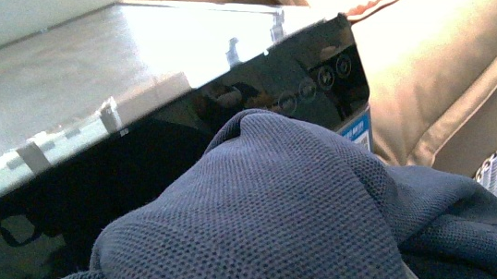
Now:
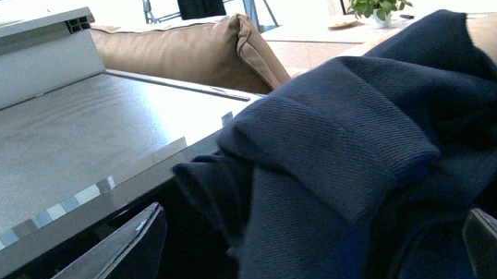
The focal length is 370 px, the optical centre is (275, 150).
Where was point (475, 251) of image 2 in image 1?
on the gripper
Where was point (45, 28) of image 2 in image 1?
out of view
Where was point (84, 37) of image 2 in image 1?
out of view
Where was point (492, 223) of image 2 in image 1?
on the gripper
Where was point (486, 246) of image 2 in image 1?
on the gripper
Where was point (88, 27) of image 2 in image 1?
out of view
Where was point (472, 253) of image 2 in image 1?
on the gripper
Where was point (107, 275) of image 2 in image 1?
on the gripper
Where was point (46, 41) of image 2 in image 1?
out of view
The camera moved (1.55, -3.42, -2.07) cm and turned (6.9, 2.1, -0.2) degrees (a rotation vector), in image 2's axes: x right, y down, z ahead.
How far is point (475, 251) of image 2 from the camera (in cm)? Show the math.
In image 1: it moves with the camera, so can't triangulate
Depth by eye ≈ 9.5 cm
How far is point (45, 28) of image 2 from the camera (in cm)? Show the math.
In image 1: out of view, so can't triangulate
Depth by eye ≈ 61.9 cm
